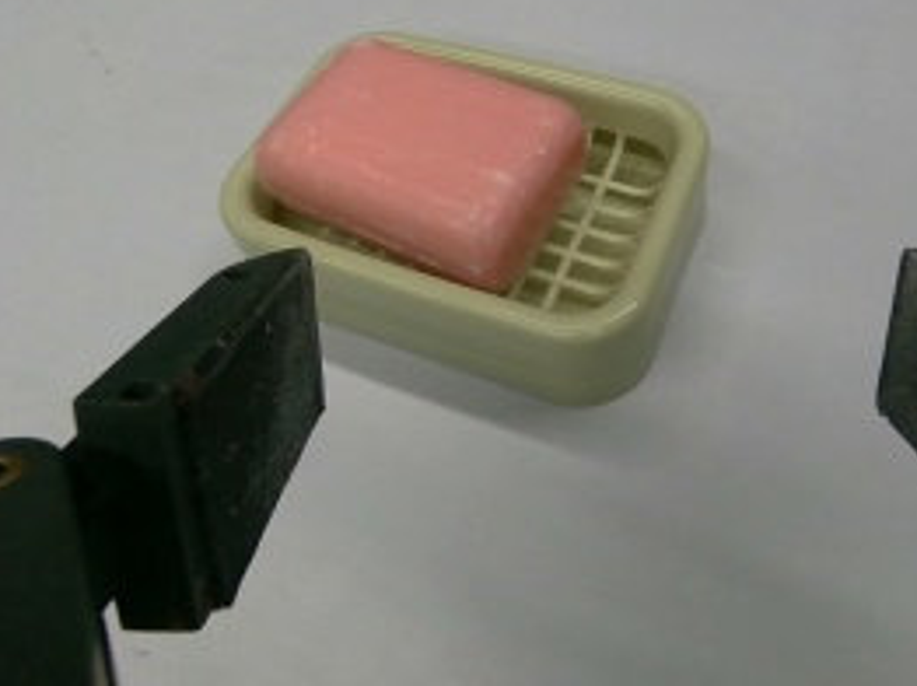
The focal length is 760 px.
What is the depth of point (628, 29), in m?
0.276
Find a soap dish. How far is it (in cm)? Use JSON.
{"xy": [561, 337], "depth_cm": 17.3}
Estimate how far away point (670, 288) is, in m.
0.199
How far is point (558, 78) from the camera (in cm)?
22.0
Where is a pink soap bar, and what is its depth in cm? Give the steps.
Pixel: (421, 152)
Endpoints: (297, 98), (557, 211)
Size in the image = sqrt((557 - 297)^2 + (211 - 98)^2) = 283 px
Real size ≈ 7.6 cm
Depth = focal length * real size / size in the image = 760 * 7.6 / 283 = 20.4 cm
